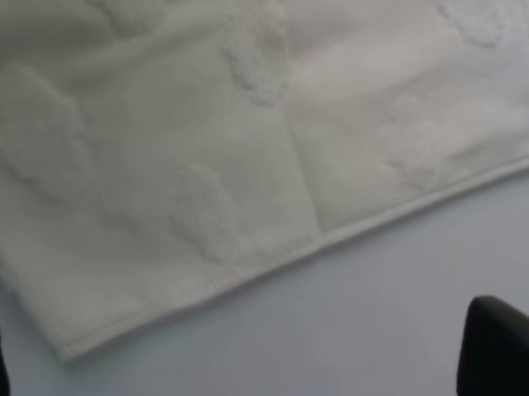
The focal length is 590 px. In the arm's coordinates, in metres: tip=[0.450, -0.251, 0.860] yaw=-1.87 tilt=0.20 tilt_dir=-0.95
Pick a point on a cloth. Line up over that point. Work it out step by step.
Cloth: at (179, 110)
Where the gripper would land: (178, 171)
Gap right in the image ≈ 0.001 m
Gap up in the image ≈ 0.024 m
Image right, in the arm's axes = (cos(yaw), sin(yaw)) = (cos(-1.87), sin(-1.87)) = (-0.295, -0.956)
Image up, in the arm's axes = (-sin(yaw), cos(yaw)) = (0.956, -0.295)
Move = gap right * image right + gap up * image up = 0.001 * (-0.295, -0.956) + 0.024 * (0.956, -0.295) = (0.023, -0.008) m
Goal = tip + move = (0.450, -0.251) + (0.023, -0.008) = (0.473, -0.259) m
Distance to move = sqrt(0.023^2 + (-0.008)^2) = 0.024 m
Lined up before moving (within 0.02 m)? 0.024 >= 0.02, so no
